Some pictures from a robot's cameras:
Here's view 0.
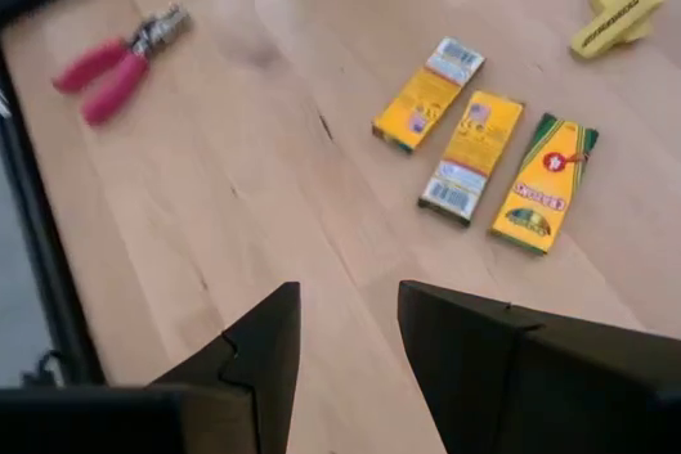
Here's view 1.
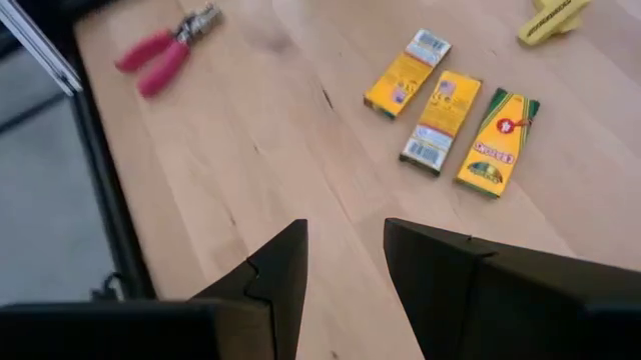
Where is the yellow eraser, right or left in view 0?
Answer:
right
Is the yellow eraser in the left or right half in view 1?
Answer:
right
